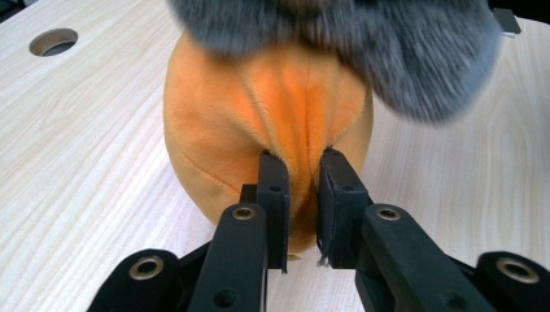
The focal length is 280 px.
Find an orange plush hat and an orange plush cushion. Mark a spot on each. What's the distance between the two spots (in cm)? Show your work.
Orange plush hat: at (279, 61), depth ≈ 8.7 cm
Orange plush cushion: at (279, 100), depth ≈ 8.7 cm
Offset in the image plane ≈ 1.2 cm
Depth offset = 8.7 - 8.7 = 0.0 cm
Straight-line distance = √(offset in the image plane² + depth offset²) = √(1.2² + 0.0²) = 1.2 cm
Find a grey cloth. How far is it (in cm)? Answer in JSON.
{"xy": [417, 46], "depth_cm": 9.8}
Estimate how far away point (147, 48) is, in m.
0.303
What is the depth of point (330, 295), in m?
0.173
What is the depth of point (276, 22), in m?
0.082
